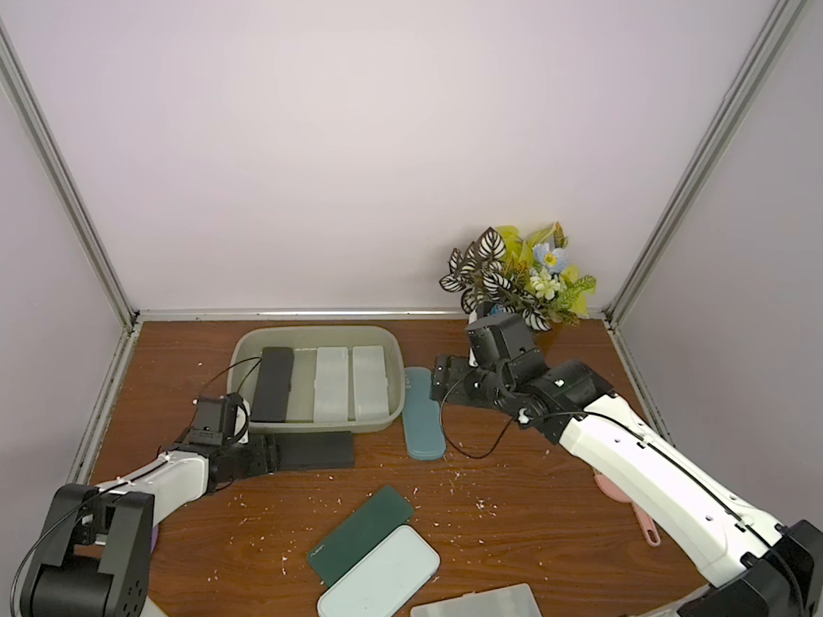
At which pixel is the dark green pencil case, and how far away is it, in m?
(376, 521), 0.898 m
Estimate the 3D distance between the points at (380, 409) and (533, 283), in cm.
37.5
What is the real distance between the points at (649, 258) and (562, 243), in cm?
21.9
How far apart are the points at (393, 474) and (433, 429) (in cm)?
12.4
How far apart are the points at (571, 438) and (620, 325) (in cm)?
87.9
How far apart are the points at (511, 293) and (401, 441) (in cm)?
34.8
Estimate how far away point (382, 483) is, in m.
0.94
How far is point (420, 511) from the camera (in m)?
0.93
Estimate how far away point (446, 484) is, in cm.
95.6
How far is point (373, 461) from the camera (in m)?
0.99
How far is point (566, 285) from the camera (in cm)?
94.8
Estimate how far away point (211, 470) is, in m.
0.70
